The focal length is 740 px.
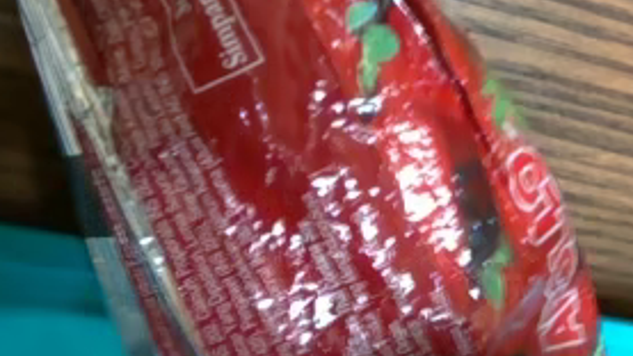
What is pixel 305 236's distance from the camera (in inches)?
2.85

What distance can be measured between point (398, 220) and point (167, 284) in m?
0.024

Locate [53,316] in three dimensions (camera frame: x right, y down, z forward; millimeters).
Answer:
(-38, 20, 113)

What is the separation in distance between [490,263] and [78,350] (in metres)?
0.070

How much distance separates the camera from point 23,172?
0.365 feet

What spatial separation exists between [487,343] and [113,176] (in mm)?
41

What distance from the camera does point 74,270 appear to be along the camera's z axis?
109 mm

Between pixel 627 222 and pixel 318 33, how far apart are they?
92mm

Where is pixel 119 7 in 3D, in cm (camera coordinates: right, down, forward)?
(-1.8, -1.6, 7.2)

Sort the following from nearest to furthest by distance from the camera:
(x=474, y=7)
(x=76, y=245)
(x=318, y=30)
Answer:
(x=318, y=30)
(x=76, y=245)
(x=474, y=7)

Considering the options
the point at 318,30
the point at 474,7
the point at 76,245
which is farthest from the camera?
the point at 474,7

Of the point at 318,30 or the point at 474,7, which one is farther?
the point at 474,7

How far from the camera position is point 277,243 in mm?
73

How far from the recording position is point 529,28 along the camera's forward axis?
123 mm

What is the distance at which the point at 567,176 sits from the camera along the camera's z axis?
0.131 metres

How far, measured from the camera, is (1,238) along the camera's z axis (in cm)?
9.6

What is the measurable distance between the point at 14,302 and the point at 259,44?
6.5 centimetres

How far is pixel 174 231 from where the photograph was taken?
7.5 centimetres

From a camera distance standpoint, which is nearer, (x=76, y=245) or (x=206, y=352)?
(x=206, y=352)

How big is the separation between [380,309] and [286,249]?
0.011 m

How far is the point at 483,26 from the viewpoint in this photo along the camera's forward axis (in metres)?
0.121

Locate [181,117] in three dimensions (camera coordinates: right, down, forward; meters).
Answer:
(-0.013, -0.006, 0.072)
